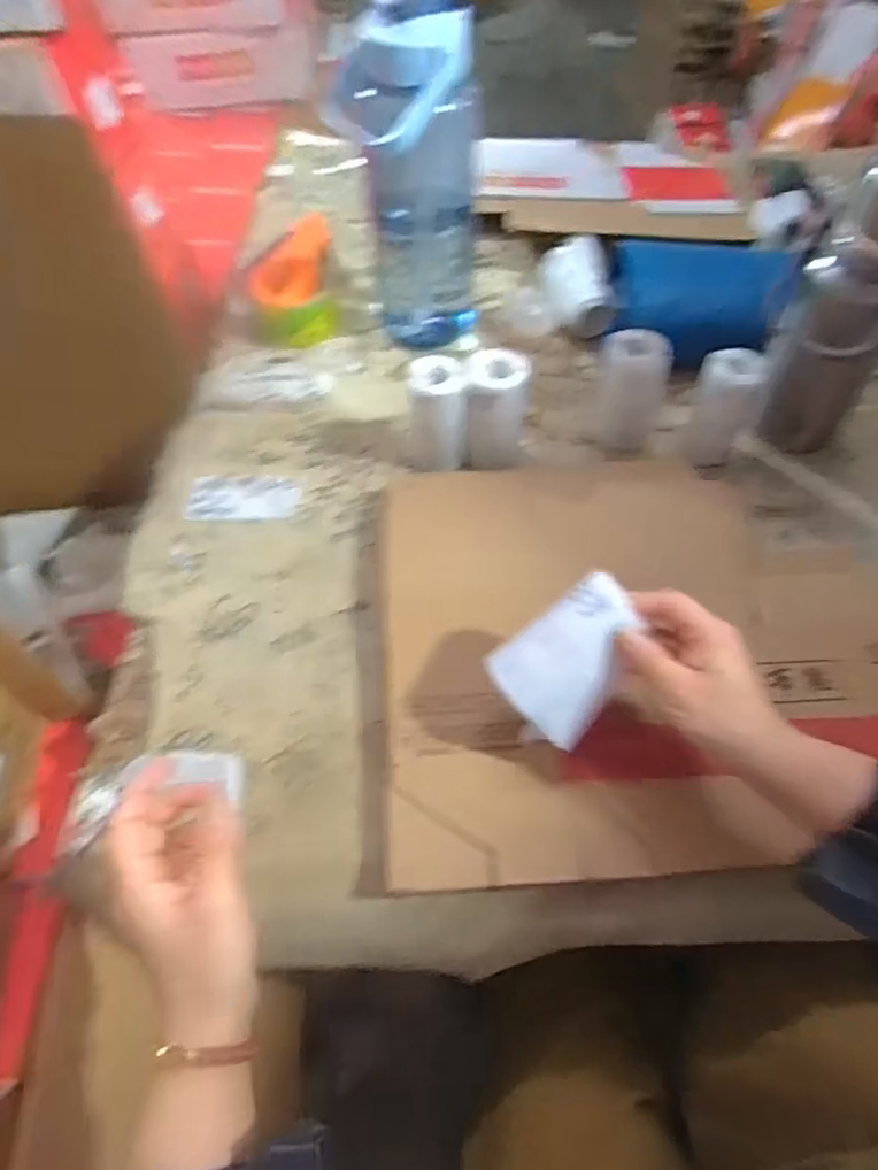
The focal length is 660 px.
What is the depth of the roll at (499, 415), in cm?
59.5
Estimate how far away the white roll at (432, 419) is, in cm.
60.1
